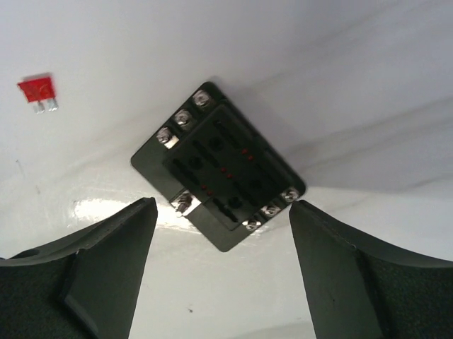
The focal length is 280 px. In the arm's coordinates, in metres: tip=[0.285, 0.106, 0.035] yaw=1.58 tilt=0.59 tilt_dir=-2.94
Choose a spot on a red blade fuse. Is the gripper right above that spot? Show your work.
Red blade fuse: at (38, 91)
Going straight down, the gripper lands at: (223, 190)
Offset right in the picture ≈ -0.112 m
Offset up in the picture ≈ 0.059 m
Picture right, in the arm's axes = (cos(yaw), sin(yaw)) = (cos(1.58), sin(1.58)) = (-0.009, 1.000)
Picture up, in the arm's axes = (-sin(yaw), cos(yaw)) = (-1.000, -0.009)
Move = offset right × picture right + offset up × picture up = -0.112 × (-0.009, 1.000) + 0.059 × (-1.000, -0.009) = (-0.058, -0.113) m
New position = tip + move = (0.285, 0.106) + (-0.058, -0.113) = (0.227, -0.007) m
Length of the move = √((-0.058)² + (-0.113)²) = 0.127 m
Lined up (within 0.02 m)? 0.127 ≥ 0.02, so no
